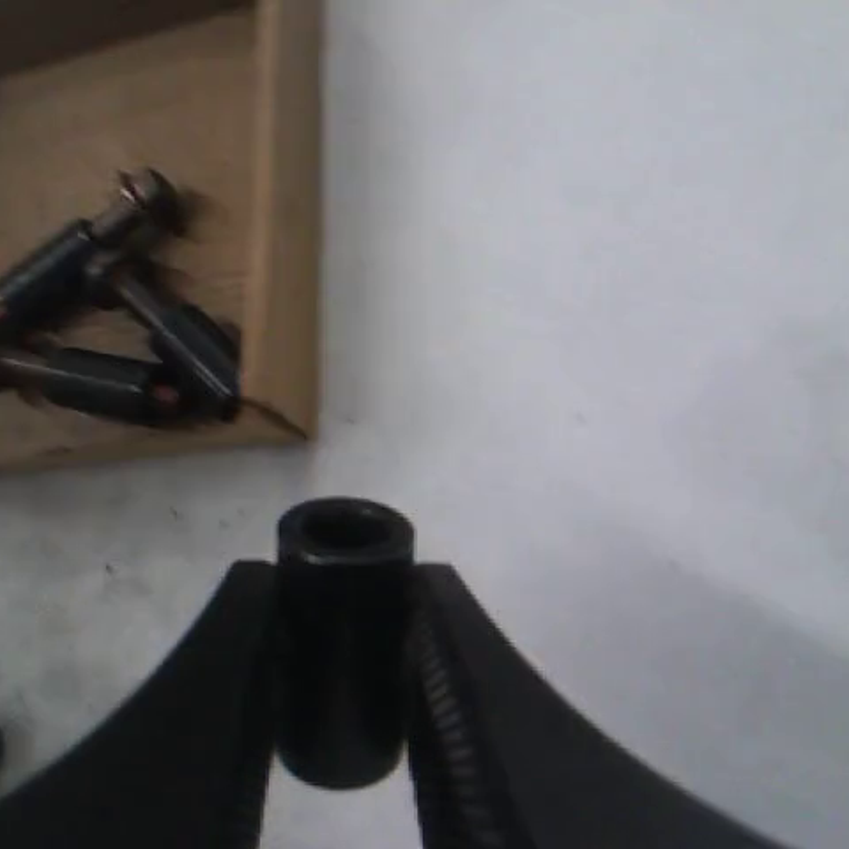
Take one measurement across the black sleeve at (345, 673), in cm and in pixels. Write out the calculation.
Real size: about 3.6 cm
Opposite edges: (345, 497), (345, 789)
Size in pixels = 789 - 497 = 292 px
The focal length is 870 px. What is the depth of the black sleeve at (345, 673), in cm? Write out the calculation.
Depth = focal length * real size / size in pixels = 870 * 3.6 / 292 = 10.7 cm
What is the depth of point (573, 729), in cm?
7.8
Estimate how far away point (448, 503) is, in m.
0.216
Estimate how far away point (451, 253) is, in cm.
23.5
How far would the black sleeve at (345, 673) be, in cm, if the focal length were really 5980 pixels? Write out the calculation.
Depth = focal length * real size / size in pixels = 5980 * 3.6 / 292 = 73.7 cm
